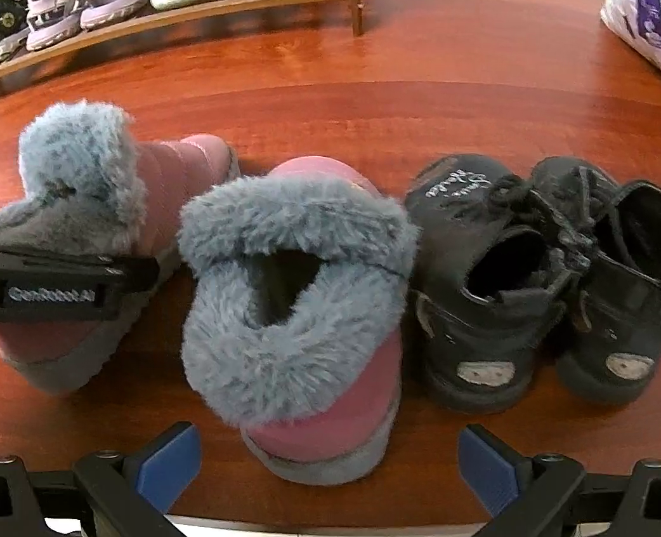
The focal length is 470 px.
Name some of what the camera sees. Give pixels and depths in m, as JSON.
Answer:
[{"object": "wooden shoe rack", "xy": [248, 2], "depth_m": 0.439}]

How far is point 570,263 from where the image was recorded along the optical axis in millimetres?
166

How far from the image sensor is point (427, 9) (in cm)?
50.7

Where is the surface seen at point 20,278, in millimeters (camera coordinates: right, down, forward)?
(-102, 1, 132)

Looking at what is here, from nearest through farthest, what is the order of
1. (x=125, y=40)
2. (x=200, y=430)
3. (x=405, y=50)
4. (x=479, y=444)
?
(x=479, y=444)
(x=200, y=430)
(x=405, y=50)
(x=125, y=40)

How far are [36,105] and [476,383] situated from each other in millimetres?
566

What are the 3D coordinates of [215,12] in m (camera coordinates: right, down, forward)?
(-0.121, -0.278, 0.445)

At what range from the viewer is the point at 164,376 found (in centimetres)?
23.9

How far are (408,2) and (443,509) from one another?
1.841 ft

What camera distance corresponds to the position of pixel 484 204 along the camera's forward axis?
0.210 meters

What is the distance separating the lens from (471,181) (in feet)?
0.855

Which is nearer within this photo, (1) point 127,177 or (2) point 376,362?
(2) point 376,362

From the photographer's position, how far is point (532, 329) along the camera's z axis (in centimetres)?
17.0

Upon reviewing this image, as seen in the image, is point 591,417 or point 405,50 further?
point 405,50

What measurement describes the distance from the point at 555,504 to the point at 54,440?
0.823 ft

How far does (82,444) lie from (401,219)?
0.654ft

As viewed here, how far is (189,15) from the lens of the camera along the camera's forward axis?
445mm

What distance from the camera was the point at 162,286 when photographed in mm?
275
